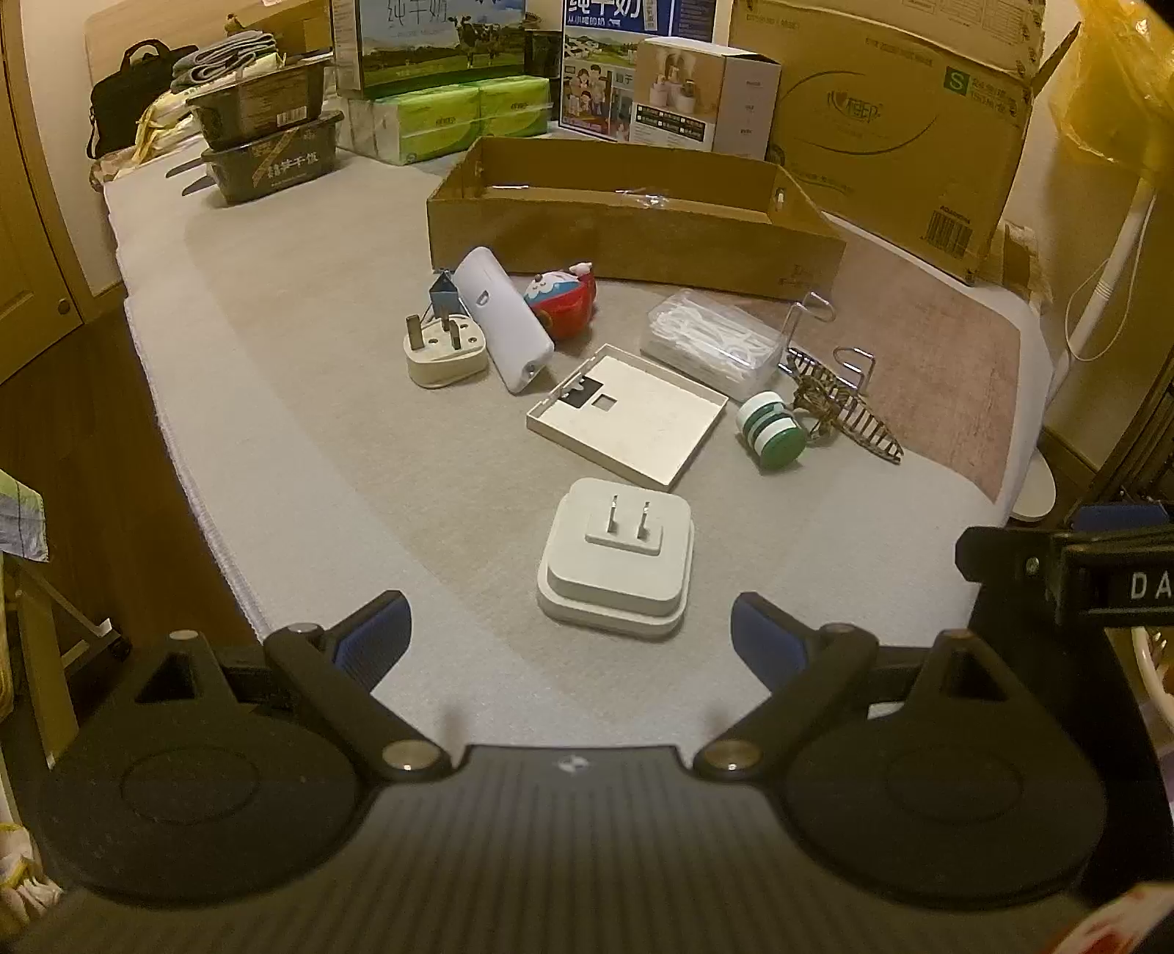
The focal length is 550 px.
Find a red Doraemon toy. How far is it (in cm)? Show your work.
Location: (562, 299)
Opposite edges: (554, 271), (572, 340)
Span in the image = √((572 − 554)² + (340 − 271)²) = 71 px
Actual span ≈ 4.7 cm
Distance from the camera = focal length × actual span ÷ span in the image = 550 × 4.7 ÷ 71 = 36.4 cm
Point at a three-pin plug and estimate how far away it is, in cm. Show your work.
Location: (445, 351)
Opposite edges: (405, 352), (488, 352)
Span in the image = 488 − 405 = 83 px
Actual span ≈ 5.2 cm
Distance from the camera = focal length × actual span ÷ span in the image = 550 × 5.2 ÷ 83 = 34.5 cm
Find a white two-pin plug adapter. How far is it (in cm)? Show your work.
Location: (617, 563)
Opposite edges: (545, 544), (690, 574)
Span in the image = √((690 − 545)² + (574 − 544)²) = 148 px
Actual span ≈ 6.1 cm
Distance from the camera = focal length × actual span ÷ span in the image = 550 × 6.1 ÷ 148 = 22.7 cm
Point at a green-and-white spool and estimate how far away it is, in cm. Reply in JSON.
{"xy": [773, 430], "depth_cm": 28.1}
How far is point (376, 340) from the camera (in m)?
0.357
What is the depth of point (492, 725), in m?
0.196
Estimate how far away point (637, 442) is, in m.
0.301
